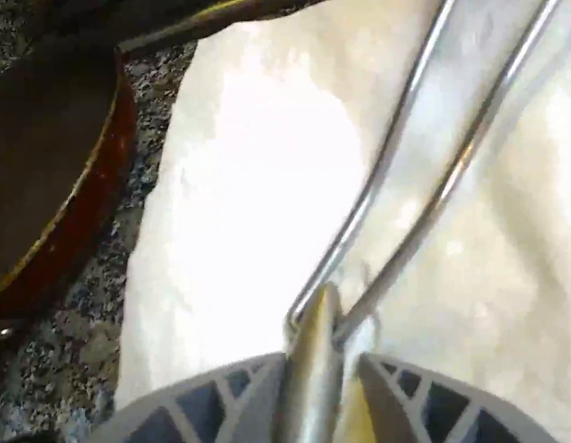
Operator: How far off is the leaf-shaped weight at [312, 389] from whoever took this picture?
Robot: Approx. 0.113 m
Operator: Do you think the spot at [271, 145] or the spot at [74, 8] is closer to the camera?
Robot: The spot at [271, 145]
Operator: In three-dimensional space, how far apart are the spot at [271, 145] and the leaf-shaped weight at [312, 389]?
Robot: Approx. 0.075 m
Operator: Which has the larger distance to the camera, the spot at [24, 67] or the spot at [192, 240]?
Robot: The spot at [24, 67]
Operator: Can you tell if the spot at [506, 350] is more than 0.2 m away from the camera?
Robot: No
